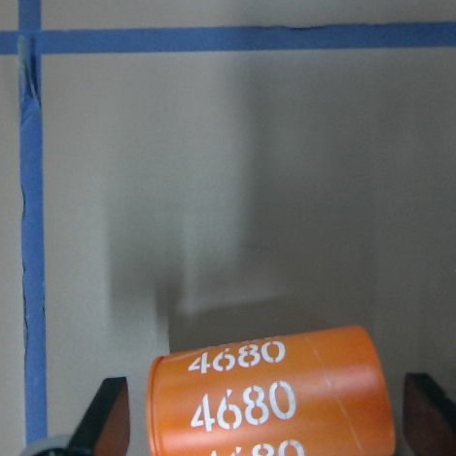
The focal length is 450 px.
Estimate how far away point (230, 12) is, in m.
0.185
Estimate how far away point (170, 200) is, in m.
0.190
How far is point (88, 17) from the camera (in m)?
0.189
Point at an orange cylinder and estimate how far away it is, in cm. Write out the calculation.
Pixel: (297, 395)
Opposite edges: (148, 391), (386, 391)
Size in the image = 386 - 148 = 238 px
Actual size ≈ 8.0 cm
Depth = focal length * actual size / size in the image = 450 * 8.0 / 238 = 15.1 cm
